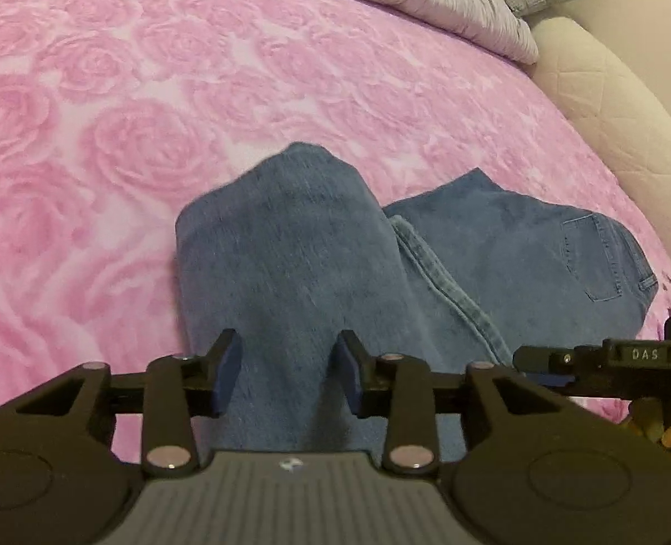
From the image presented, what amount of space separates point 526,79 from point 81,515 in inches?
53.27

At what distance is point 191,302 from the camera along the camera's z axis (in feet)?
0.597

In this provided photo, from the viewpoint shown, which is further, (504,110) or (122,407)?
(504,110)

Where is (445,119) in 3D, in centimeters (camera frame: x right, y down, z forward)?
(17.2, -22.8, 58.4)

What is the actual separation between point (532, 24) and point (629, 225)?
78.7cm

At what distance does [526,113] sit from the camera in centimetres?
84.4

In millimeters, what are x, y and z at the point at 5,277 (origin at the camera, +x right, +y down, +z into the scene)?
(-180, 7, 175)

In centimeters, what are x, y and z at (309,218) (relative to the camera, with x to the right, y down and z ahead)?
(-1.2, -2.4, 18.3)

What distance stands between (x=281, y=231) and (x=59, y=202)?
0.157 meters

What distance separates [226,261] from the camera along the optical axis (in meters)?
0.181

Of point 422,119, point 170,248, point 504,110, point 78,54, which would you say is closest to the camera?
point 170,248

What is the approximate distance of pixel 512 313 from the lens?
33.3 cm

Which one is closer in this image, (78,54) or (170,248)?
(170,248)

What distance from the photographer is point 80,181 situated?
0.770 feet

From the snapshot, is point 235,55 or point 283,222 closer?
point 283,222

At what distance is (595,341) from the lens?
1.244 feet

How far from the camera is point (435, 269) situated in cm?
30.0

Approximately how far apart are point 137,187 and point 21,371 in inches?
5.86

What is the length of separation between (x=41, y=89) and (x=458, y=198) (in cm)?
41.1

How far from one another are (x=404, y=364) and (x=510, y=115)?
844mm

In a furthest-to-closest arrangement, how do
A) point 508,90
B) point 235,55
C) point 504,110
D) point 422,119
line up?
point 508,90
point 504,110
point 422,119
point 235,55

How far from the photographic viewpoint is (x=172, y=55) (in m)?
0.372

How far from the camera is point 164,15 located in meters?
0.417
